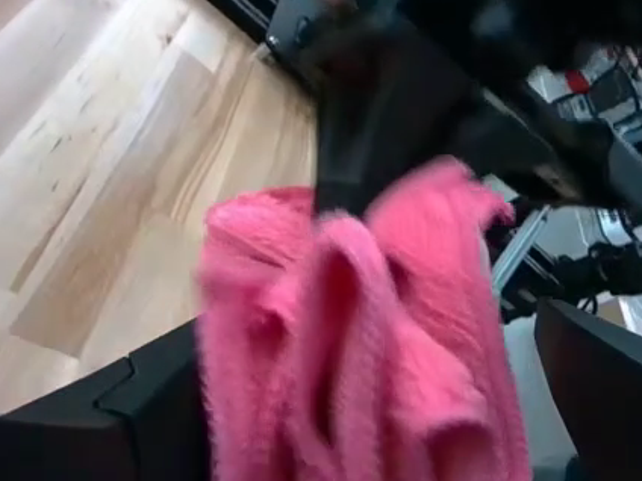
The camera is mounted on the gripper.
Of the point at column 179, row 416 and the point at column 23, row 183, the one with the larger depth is the point at column 23, row 183.
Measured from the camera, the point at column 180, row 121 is 39.7 cm away.
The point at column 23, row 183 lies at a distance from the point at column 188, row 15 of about 23.8 cm.
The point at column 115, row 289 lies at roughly 31.0 cm from the camera.
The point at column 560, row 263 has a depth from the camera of 84.3 cm.
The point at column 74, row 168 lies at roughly 32.2 cm from the camera.
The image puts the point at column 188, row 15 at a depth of 45.3 cm.
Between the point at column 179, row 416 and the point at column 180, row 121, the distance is 35.8 cm.
